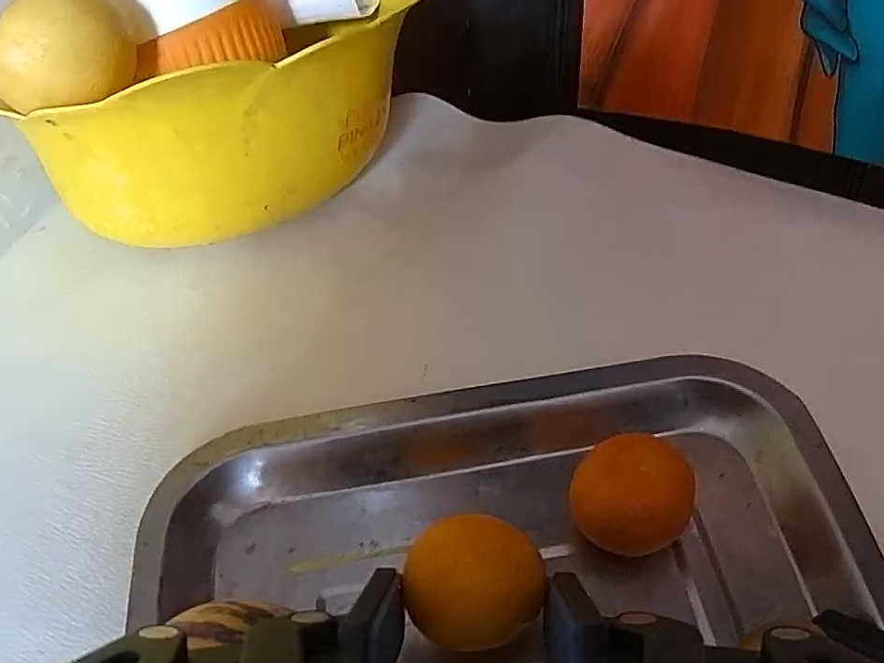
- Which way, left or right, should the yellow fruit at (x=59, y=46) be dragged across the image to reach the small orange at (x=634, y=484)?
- Right.
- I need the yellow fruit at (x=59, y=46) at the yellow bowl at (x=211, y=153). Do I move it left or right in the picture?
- Right.
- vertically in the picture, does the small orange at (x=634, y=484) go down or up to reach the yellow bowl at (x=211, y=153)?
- Up.
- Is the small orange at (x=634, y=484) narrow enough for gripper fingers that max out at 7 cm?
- Yep.
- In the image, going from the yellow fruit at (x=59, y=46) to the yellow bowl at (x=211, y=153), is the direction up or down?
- Down.
